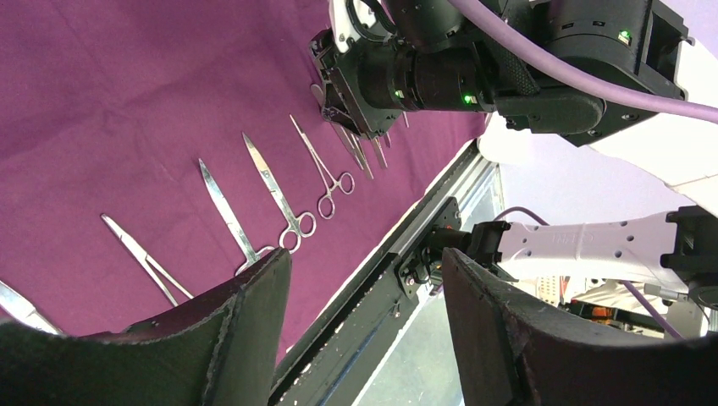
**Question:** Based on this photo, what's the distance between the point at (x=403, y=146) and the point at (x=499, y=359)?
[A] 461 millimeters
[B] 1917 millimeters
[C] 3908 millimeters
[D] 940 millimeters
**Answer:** [A]

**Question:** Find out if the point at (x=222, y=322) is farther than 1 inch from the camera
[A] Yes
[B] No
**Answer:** [A]

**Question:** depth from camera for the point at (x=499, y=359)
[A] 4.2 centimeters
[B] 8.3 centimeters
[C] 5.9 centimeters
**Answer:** [B]

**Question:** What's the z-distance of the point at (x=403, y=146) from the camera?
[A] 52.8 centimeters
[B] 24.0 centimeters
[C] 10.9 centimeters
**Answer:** [A]

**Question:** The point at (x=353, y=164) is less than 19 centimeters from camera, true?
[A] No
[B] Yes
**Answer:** [A]

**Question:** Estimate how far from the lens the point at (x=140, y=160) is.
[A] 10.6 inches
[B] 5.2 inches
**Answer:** [A]

